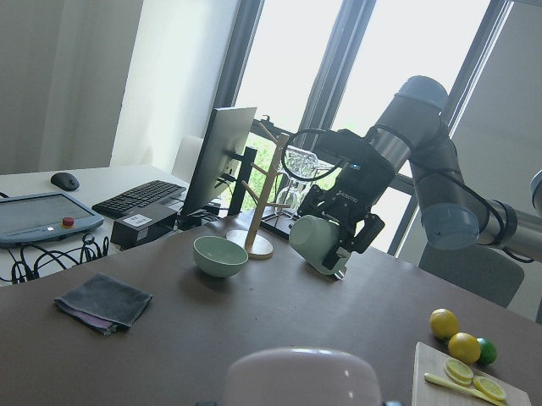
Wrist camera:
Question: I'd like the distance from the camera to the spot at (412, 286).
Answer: 122.9 cm

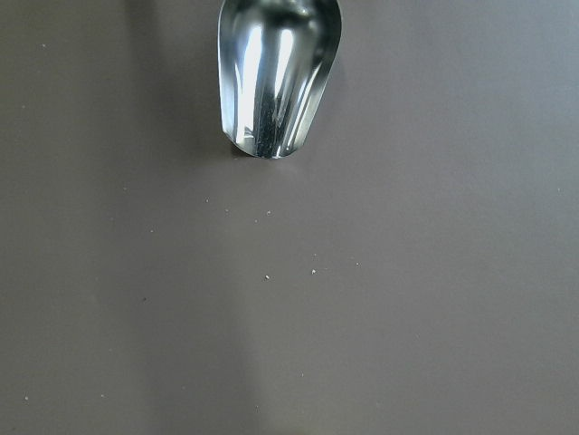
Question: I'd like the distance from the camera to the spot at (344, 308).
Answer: 35.8 cm

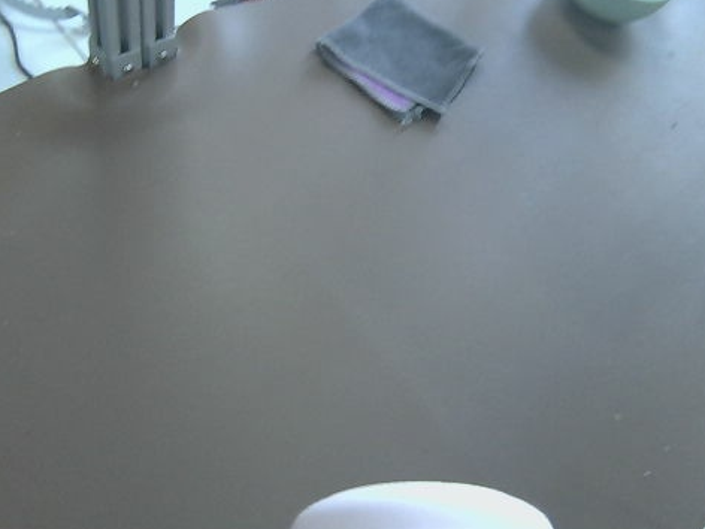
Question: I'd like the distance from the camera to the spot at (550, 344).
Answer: 53.5 cm

